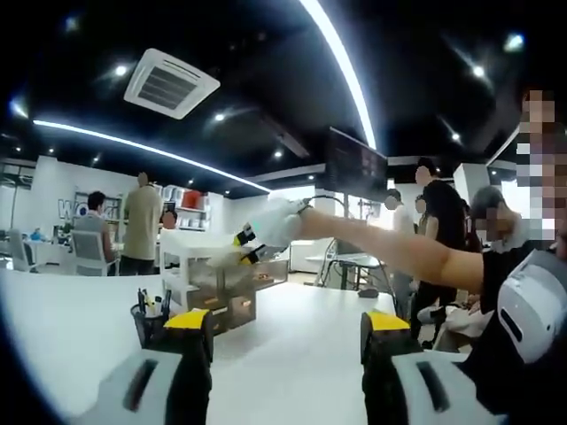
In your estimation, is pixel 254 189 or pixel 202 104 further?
pixel 254 189

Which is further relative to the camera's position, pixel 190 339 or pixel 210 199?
pixel 210 199

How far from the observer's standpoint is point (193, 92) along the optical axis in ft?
4.631

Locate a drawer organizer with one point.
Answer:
[226, 287]

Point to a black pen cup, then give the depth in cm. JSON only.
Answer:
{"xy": [149, 319], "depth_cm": 23.5}

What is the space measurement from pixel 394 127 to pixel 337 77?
1.401 meters

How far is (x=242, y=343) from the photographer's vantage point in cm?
35.8

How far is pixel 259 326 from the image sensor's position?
0.455 metres

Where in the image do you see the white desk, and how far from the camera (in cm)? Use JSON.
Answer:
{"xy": [292, 364], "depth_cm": 28.8}

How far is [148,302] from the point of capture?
0.290 metres

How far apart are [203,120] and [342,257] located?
303.5 cm

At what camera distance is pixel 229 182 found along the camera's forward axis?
533.2 centimetres

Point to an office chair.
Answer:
[89, 252]

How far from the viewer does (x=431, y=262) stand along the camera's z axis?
285 mm

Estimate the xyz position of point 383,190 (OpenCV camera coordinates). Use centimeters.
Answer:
(65.0, -23.0, 112.9)

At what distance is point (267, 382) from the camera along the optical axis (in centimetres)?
23.0

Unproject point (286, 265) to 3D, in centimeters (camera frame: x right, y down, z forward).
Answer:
(0.0, 9.7, 44.4)

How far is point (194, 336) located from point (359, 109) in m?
2.383

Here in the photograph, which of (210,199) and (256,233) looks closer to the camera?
(256,233)

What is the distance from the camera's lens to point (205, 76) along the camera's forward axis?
1229 mm

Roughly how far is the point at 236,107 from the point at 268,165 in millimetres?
2222
